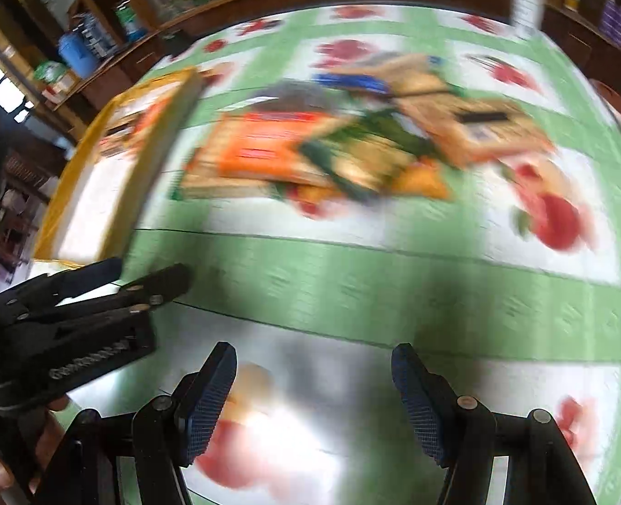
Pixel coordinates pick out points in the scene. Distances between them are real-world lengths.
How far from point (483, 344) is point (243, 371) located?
145mm

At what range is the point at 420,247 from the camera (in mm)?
167

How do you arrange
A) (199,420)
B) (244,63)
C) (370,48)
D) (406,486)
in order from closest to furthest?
(199,420) → (406,486) → (370,48) → (244,63)

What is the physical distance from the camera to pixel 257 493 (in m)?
0.12

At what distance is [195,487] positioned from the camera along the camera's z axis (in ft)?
0.43

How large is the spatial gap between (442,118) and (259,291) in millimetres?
174

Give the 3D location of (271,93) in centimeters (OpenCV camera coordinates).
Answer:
(-3.2, -13.5, 21.0)

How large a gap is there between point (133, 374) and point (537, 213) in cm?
33.2

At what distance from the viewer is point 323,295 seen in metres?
0.17

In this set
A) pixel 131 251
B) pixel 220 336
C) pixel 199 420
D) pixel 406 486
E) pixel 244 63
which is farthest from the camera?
pixel 244 63

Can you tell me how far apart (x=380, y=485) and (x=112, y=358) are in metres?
0.15

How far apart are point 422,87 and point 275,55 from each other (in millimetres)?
225

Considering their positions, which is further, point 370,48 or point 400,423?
point 370,48

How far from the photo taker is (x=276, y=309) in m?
0.17

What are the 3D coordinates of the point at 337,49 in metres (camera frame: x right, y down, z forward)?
(0.034, -0.261, 0.292)

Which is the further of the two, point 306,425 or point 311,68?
point 311,68

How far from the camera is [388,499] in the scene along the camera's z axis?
108 mm

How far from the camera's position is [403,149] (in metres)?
0.16

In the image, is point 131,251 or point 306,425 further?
point 131,251

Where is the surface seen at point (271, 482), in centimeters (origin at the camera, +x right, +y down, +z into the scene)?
(-2.4, 13.7, 12.7)

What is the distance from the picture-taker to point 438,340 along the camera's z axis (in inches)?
5.58

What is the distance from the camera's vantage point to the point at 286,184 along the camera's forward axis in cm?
19.7

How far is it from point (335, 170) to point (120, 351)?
0.14m
